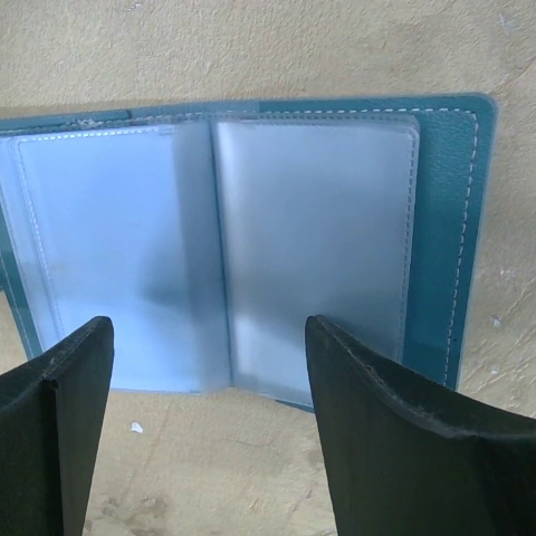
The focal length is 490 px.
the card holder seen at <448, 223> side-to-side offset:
Right by 7.2 centimeters
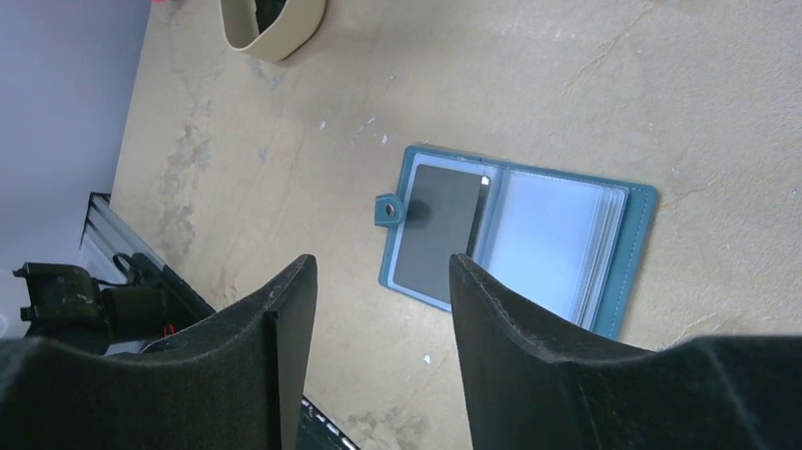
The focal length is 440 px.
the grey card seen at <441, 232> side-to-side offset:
Right by 3.8 centimeters
